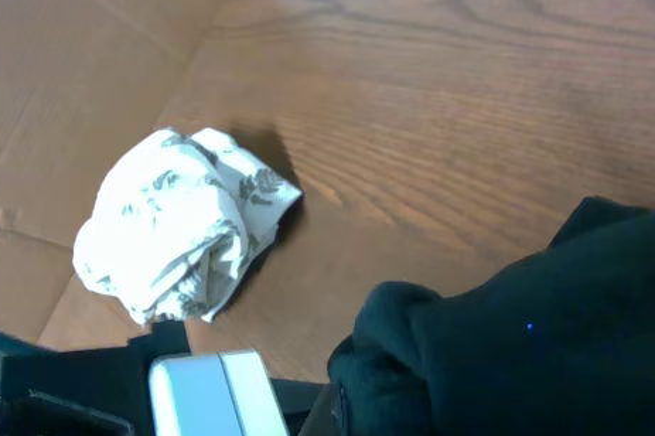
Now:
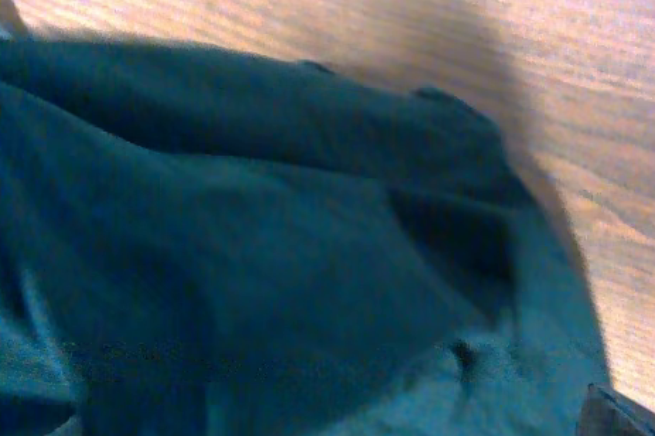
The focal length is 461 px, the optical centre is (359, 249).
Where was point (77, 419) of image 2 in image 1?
on the gripper
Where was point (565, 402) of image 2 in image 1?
out of view
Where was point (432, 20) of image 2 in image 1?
out of view
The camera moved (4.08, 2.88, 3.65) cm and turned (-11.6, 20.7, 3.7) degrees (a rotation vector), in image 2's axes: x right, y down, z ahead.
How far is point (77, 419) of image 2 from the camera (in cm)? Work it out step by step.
In image 1: it moves with the camera, so can't triangulate
Estimated depth ≈ 7.5 cm
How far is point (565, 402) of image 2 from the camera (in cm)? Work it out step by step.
In image 1: out of view, so can't triangulate
Estimated depth ≈ 25.1 cm
